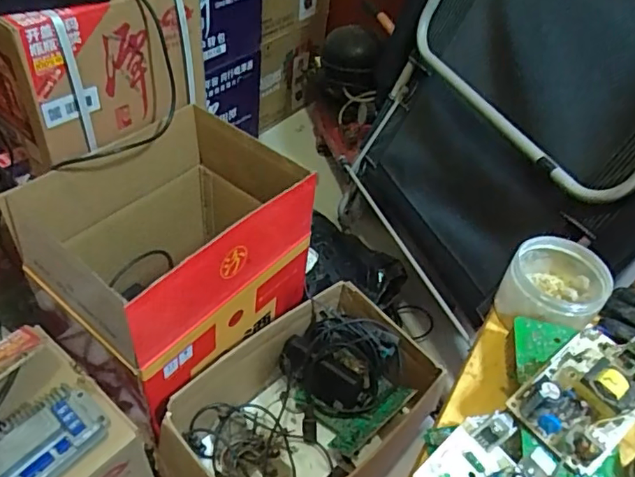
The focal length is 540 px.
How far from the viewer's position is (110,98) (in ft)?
2.69

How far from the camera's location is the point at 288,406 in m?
0.96

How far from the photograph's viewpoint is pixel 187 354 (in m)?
0.80

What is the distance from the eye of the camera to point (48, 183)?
31.26 inches

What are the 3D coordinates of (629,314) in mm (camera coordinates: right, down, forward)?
(289, 70, 501)

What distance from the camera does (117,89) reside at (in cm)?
82.3

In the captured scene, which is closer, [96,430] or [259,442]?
[96,430]

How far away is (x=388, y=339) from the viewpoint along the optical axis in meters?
0.91

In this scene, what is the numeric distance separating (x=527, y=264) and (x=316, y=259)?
72.4cm

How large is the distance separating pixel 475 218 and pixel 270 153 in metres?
0.35

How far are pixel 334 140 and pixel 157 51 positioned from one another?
60.6cm

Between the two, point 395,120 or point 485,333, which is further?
point 395,120

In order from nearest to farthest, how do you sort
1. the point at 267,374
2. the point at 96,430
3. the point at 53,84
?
the point at 96,430, the point at 53,84, the point at 267,374

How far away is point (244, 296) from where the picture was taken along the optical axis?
0.85 m

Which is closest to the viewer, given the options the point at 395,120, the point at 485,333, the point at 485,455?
the point at 485,455

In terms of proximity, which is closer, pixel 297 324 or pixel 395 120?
pixel 297 324

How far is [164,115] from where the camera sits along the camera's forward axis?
89.8 cm

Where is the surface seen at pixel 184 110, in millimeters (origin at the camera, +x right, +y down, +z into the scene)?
(-225, -215, 897)

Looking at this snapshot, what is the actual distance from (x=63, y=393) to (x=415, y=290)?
2.320 ft

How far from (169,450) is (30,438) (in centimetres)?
21.6

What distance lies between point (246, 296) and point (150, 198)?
0.932 feet

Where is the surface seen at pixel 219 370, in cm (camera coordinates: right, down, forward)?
(-15.6, 20.8, 84.1)

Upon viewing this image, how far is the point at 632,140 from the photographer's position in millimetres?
681
